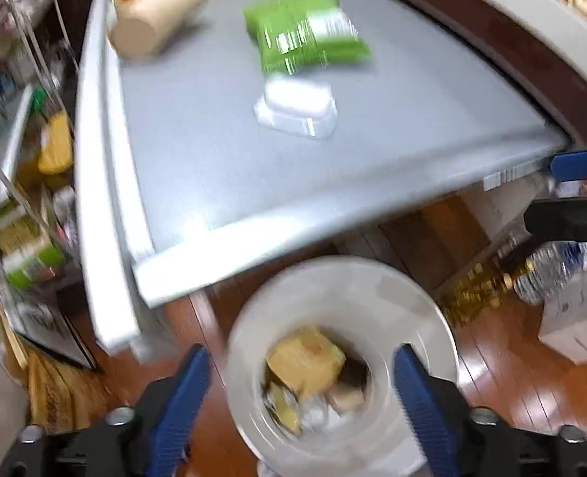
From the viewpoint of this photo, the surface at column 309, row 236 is 6 in away.
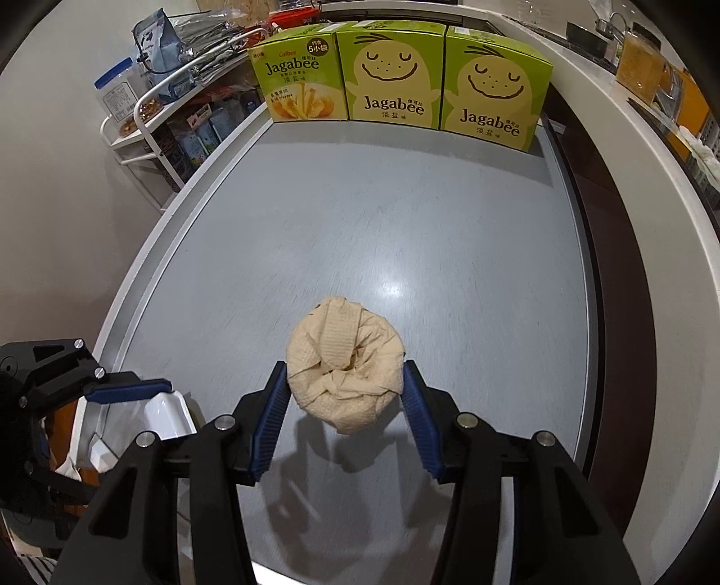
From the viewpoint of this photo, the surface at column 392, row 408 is 6 in away.
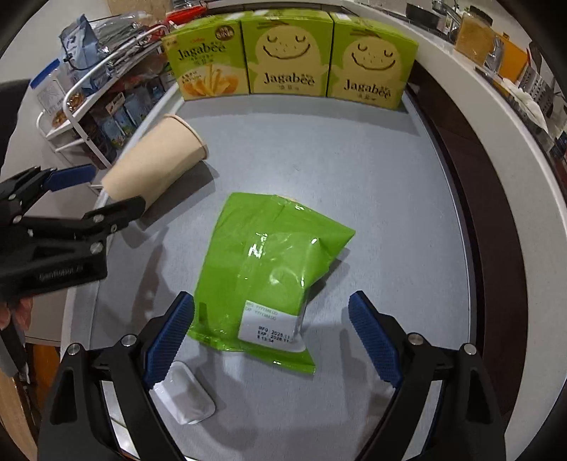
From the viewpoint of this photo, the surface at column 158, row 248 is 7 in away.
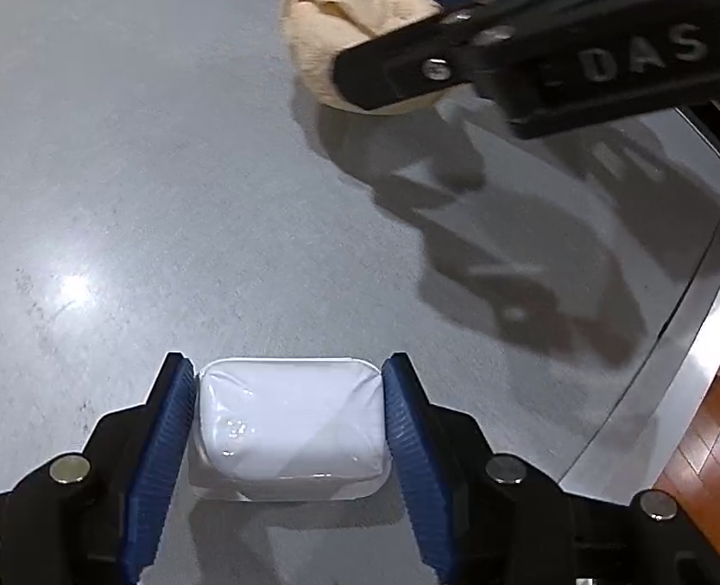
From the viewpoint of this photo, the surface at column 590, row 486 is 6 in away.
